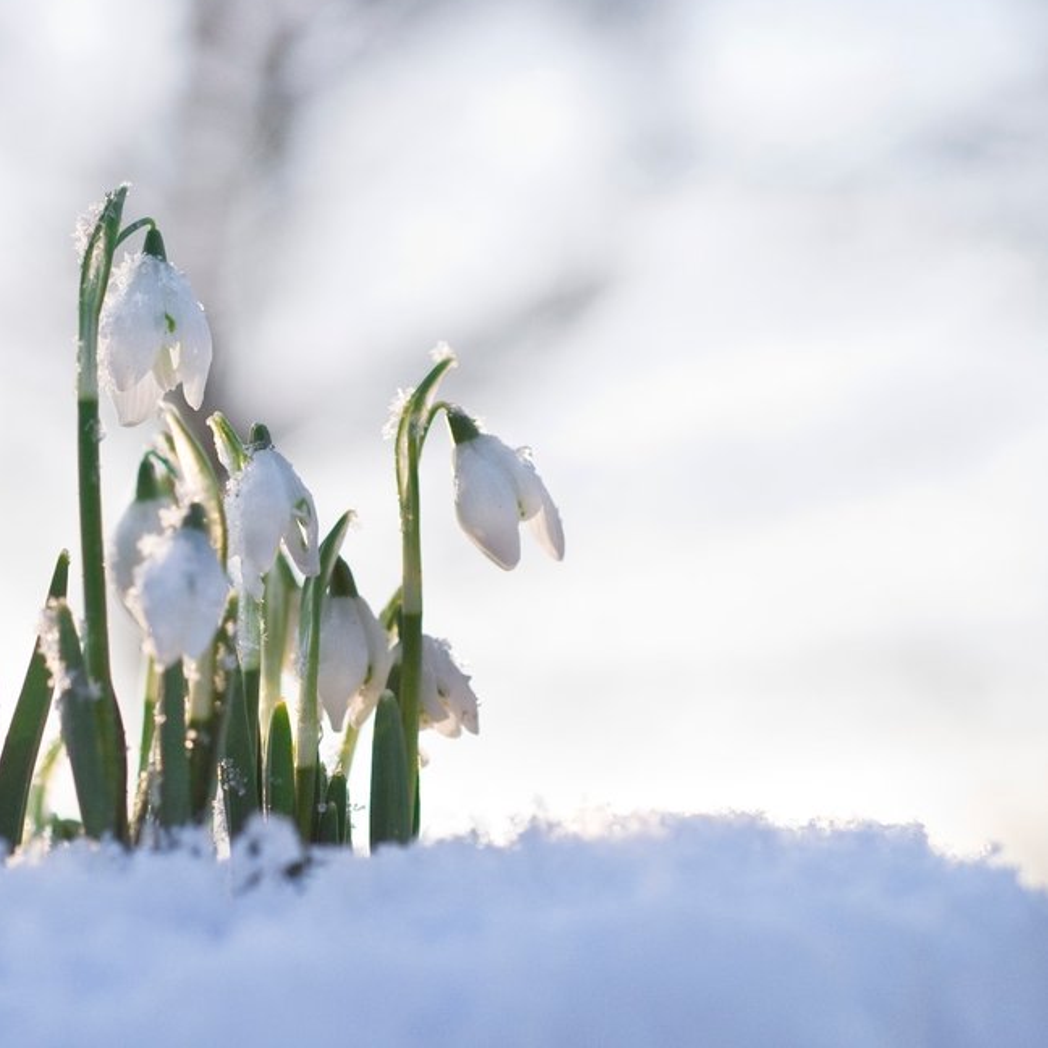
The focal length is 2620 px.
From the camera, how far is the snowdrop flower at column 152, row 333?
Answer:
0.435 m
What depth does the camera see the narrow strap-shaped leaf at column 309, row 681 at?
Answer:
0.451 m
what depth is the green stem at column 96, row 502 at
Answer:
0.428 m
